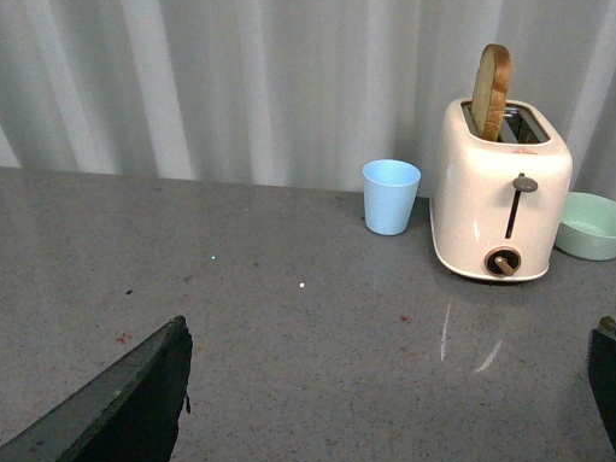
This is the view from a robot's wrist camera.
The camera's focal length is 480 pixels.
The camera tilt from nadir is 59 degrees.
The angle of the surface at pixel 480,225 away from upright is 1 degree.
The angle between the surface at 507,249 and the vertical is 11 degrees.
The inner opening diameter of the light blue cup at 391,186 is 7.4 cm.
